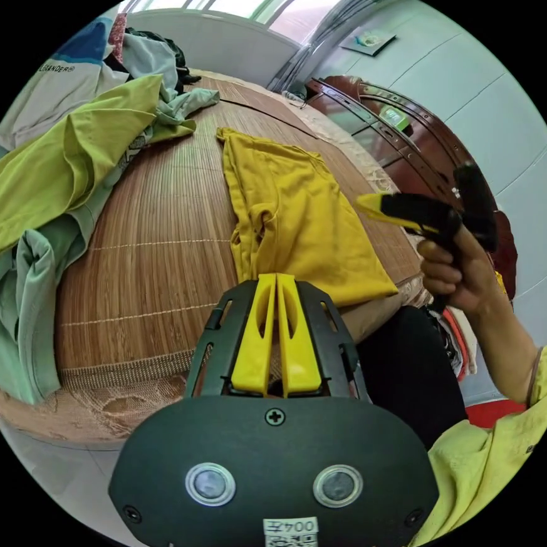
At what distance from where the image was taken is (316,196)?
1.108 feet

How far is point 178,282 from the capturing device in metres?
0.154

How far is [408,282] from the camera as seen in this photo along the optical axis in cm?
45.5

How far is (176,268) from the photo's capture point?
159mm

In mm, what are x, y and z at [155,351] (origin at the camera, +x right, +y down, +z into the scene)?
(-98, 63, 118)

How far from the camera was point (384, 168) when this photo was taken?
0.852m

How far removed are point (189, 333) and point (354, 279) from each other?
0.250m

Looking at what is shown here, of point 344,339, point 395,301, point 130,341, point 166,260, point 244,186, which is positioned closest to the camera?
point 344,339

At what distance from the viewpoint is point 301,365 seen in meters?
0.066

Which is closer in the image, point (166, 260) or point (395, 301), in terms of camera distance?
point (166, 260)

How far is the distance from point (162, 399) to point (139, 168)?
0.977 ft

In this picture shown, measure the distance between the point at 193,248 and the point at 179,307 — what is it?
2.65 inches

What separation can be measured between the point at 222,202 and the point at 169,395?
235 mm

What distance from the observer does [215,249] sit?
0.190 meters

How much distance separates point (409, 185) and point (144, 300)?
122.4 centimetres

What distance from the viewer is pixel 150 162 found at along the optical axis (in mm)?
206

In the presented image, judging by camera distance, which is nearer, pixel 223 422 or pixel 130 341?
pixel 223 422

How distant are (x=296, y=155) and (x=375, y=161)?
823mm

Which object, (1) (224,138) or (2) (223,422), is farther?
(1) (224,138)

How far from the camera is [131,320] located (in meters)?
0.118

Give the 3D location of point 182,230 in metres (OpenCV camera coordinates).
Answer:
(-0.104, -0.049, 0.182)

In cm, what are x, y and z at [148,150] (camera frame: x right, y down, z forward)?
(-21.5, -21.3, 21.5)

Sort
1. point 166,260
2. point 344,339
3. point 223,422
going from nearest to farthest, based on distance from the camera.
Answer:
1. point 223,422
2. point 344,339
3. point 166,260
